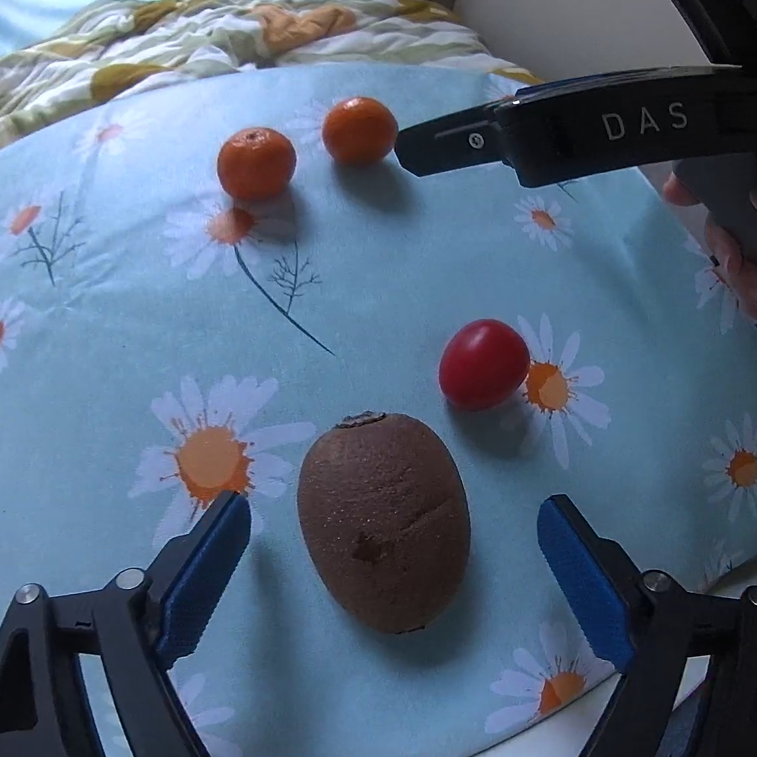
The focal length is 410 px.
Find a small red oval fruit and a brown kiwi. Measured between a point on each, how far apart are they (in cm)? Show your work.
Small red oval fruit: pixel (483, 364), depth ≈ 13.6 cm
Brown kiwi: pixel (384, 521), depth ≈ 9.9 cm
Offset across the image ≈ 5.3 cm
Depth offset = 13.6 − 9.9 = 3.7 cm
Straight-line distance = √(offset across the image² + depth offset²) = √(5.3² + 3.7²) = 6.5 cm
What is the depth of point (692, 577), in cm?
14.5
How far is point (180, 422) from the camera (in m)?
0.130
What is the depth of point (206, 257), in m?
0.153
